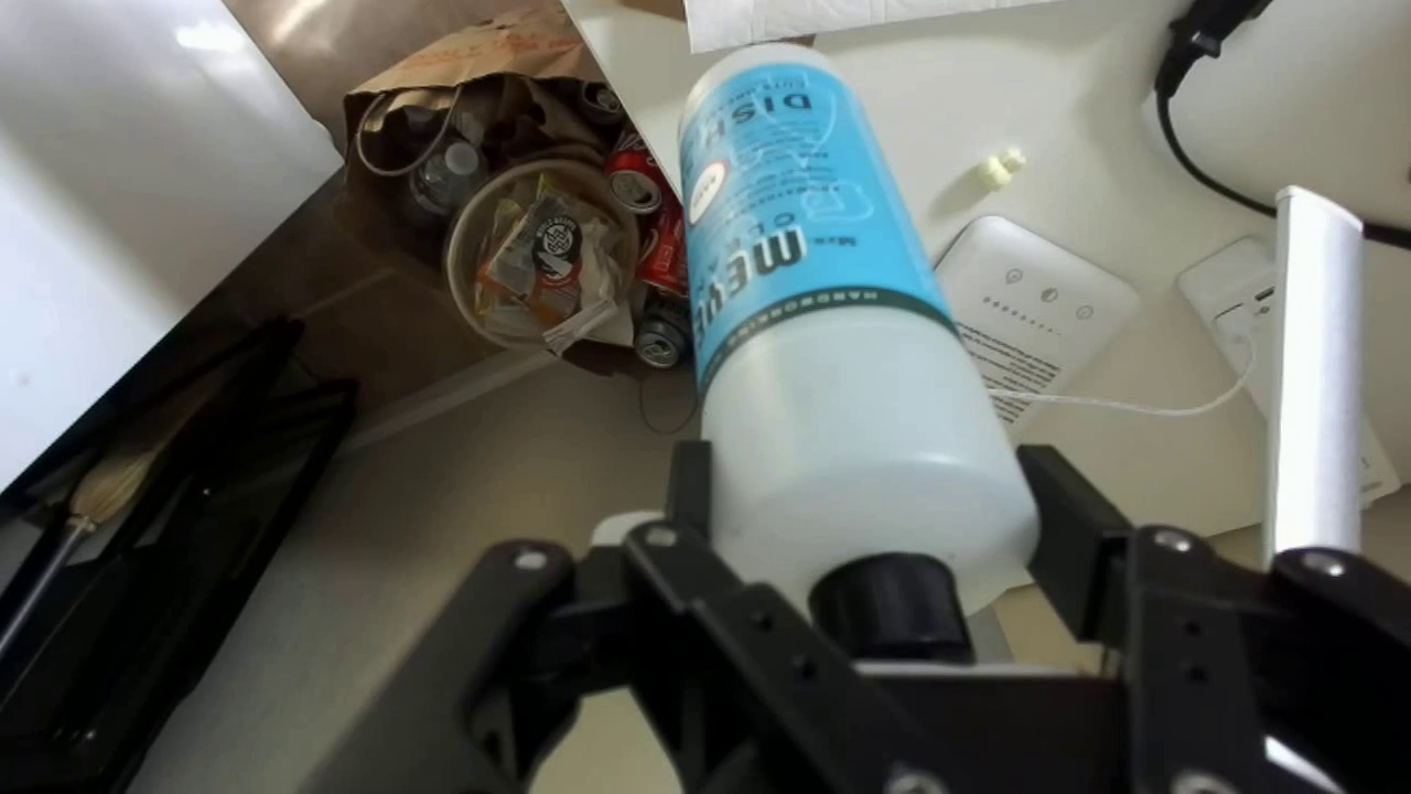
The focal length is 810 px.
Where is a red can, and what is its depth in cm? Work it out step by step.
Position in the image: (639, 183)
Edge pixels: (614, 146), (655, 211)
Apparent span = sqrt((655 - 614)^2 + (211 - 146)^2) = 77 px
Physical span: about 7.3 cm
Distance = focal length * physical span / apparent span = 810 * 7.3 / 77 = 76.8 cm
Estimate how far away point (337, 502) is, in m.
1.31
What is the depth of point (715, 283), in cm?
17.8
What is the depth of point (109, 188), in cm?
77.2
